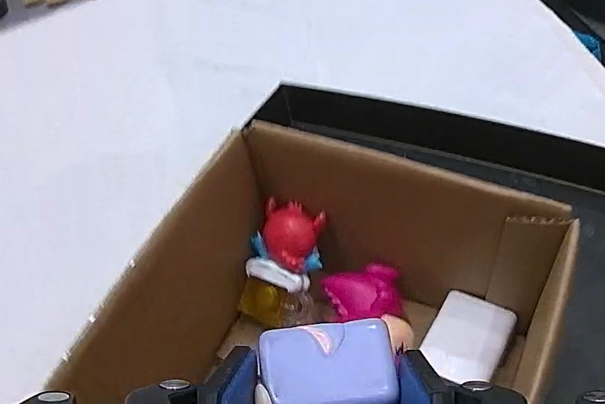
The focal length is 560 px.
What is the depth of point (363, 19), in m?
0.489
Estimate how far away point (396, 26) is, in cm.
47.5
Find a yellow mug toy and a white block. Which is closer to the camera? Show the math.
Yellow mug toy: at (263, 301), depth ≈ 26.7 cm
White block: at (470, 338), depth ≈ 24.3 cm
Compare the depths: 24.3 < 26.7
Answer: white block
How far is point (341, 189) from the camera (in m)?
0.247
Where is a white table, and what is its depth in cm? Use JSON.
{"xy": [49, 120], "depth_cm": 45.9}
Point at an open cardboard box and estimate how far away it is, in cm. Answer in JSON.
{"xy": [162, 323], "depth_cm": 22.8}
